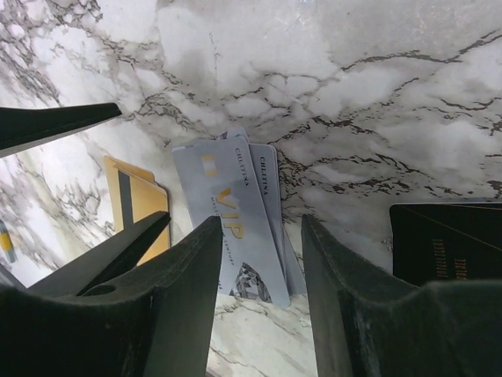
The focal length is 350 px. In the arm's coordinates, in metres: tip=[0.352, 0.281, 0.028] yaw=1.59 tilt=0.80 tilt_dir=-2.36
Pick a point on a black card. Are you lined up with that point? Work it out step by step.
Black card: pixel (472, 240)
Spot straight below the gripper: (278, 214)
Gap right in the picture: about 0.078 m
Gap up in the picture: about 0.011 m (as if seen from straight overhead; perspective puts the point's pixel below the landing spot)
Picture right, in the arm's axes = (cos(yaw), sin(yaw)) = (cos(1.59), sin(1.59)) = (-0.019, 1.000)
Picture up, in the arm's axes = (-sin(yaw), cos(yaw)) = (-1.000, -0.019)
Move = gap right * picture right + gap up * picture up = 0.078 * (-0.019, 1.000) + 0.011 * (-1.000, -0.019) = (-0.012, 0.078) m
Goal = tip + move = (0.352, 0.281) + (-0.012, 0.078) = (0.340, 0.359) m
Length of the move = sqrt((-0.012)^2 + 0.078^2) = 0.079 m
Lined up (within 0.02 m)? 0.079 >= 0.02, so no
